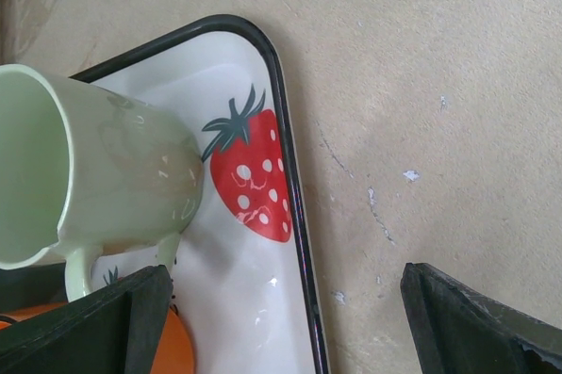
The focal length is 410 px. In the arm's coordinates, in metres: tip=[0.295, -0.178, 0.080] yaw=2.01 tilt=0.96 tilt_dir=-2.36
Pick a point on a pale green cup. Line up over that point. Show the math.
Pale green cup: at (76, 164)
Going straight down, the gripper lands at: (346, 260)
Offset right in the picture ~ -0.076 m
Offset up in the picture ~ 0.041 m
Picture right, in the arm's axes = (cos(yaw), sin(yaw)) = (cos(2.01), sin(2.01)) = (-0.425, 0.905)
Picture up, in the arm's axes = (-sin(yaw), cos(yaw)) = (-0.905, -0.425)
Move = offset right * picture right + offset up * picture up = -0.076 * (-0.425, 0.905) + 0.041 * (-0.905, -0.425) = (-0.005, -0.086) m
Goal = tip + move = (0.295, -0.178) + (-0.005, -0.086) = (0.290, -0.264) m
Length of the move = sqrt((-0.005)**2 + (-0.086)**2) = 0.086 m
Lined up already (within 0.02 m)? 0.086 >= 0.02, so no
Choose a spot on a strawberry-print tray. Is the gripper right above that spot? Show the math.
Strawberry-print tray: at (204, 72)
Going straight down, the gripper lands at: (346, 260)
Offset right in the picture ~ -0.083 m
Offset up in the picture ~ 0.108 m
Picture right, in the arm's axes = (cos(yaw), sin(yaw)) = (cos(2.01), sin(2.01)) = (-0.425, 0.905)
Picture up, in the arm's axes = (-sin(yaw), cos(yaw)) = (-0.905, -0.425)
Move = offset right * picture right + offset up * picture up = -0.083 * (-0.425, 0.905) + 0.108 * (-0.905, -0.425) = (-0.062, -0.121) m
Goal = tip + move = (0.295, -0.178) + (-0.062, -0.121) = (0.233, -0.299) m
Length of the move = sqrt((-0.062)**2 + (-0.121)**2) = 0.136 m
Lined up (within 0.02 m)? 0.136 >= 0.02, so no
